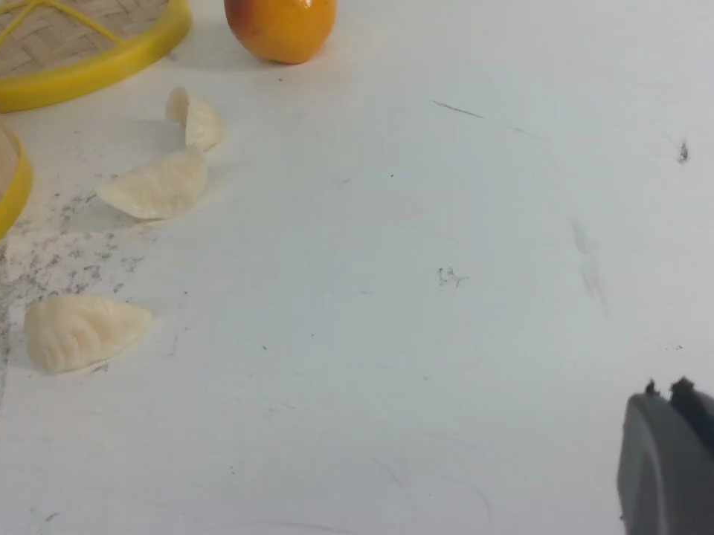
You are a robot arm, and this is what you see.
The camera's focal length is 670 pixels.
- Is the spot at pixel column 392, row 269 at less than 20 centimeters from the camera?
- no
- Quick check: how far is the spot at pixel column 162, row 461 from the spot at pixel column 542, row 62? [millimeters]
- It comes to 333 millimeters.
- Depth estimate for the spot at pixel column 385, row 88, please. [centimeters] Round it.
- It's 45 centimeters away.
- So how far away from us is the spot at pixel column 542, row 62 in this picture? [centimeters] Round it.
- Looks like 44 centimeters.
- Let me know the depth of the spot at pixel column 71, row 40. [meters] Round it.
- Estimated at 0.53 meters.
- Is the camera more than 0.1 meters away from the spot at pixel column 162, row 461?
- yes
